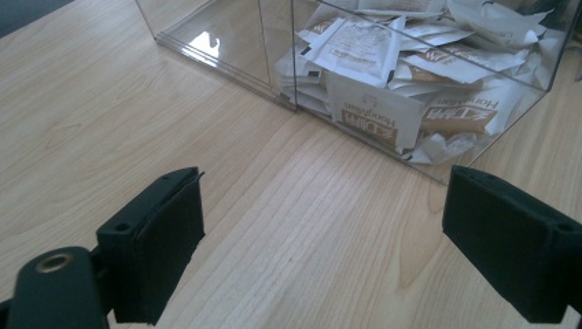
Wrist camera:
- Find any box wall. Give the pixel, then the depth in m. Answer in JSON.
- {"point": [275, 47], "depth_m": 0.214}
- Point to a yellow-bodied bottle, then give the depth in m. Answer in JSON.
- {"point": null, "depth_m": null}
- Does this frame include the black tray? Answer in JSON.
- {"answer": false}
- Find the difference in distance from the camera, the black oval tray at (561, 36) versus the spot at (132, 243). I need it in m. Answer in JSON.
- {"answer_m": null}
